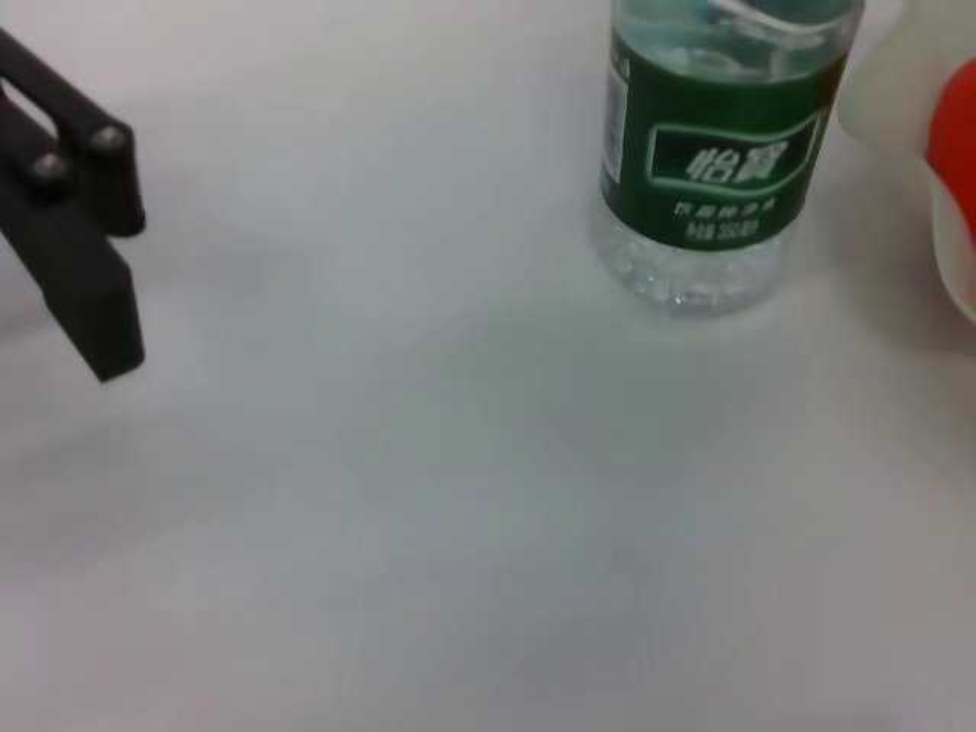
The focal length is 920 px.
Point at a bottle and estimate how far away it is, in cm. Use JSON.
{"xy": [723, 84], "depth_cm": 21.3}
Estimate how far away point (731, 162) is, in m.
0.229
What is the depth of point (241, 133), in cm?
33.5
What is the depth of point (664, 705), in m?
0.208
